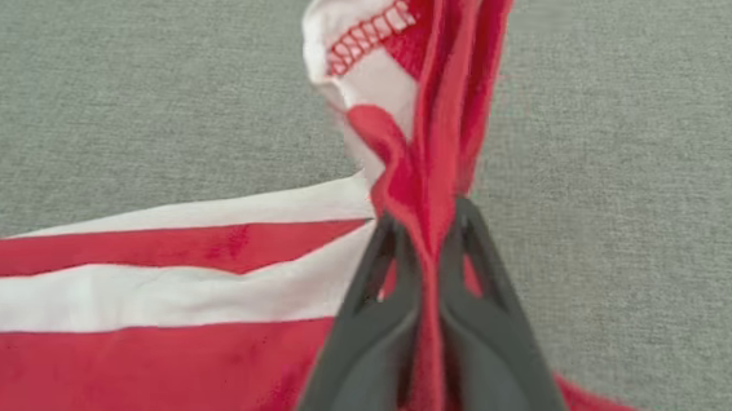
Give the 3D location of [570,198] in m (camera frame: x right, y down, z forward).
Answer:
(0.072, -0.002, 0.219)

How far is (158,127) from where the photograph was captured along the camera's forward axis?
0.786 feet

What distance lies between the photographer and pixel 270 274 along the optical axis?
0.610 ft

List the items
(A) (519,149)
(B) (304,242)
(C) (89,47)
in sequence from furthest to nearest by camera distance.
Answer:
(C) (89,47) → (A) (519,149) → (B) (304,242)

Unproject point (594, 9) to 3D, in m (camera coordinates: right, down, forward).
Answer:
(0.103, -0.088, 0.277)

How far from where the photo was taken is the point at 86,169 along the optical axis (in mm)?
230

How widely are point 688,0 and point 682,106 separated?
74 millimetres

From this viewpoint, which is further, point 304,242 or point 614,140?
point 614,140

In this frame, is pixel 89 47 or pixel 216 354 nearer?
pixel 216 354

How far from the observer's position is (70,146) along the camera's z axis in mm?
236

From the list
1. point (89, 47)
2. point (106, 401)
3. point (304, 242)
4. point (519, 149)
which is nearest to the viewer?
point (106, 401)

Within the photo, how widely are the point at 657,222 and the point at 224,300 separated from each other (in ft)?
0.473

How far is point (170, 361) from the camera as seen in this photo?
17.4 centimetres

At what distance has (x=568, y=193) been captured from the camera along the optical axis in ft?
0.723

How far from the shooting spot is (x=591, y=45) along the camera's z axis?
26.2cm

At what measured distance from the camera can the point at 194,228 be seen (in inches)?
7.90

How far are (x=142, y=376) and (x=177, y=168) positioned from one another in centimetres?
8.2

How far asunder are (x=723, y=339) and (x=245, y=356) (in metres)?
0.144

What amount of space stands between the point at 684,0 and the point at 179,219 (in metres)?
0.241

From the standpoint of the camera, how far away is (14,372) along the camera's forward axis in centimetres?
17.3

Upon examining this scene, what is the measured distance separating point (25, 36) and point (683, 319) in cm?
27.6

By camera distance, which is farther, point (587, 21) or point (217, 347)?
point (587, 21)

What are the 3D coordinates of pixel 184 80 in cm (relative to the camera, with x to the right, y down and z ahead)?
(-7.1, -4.9, 25.3)
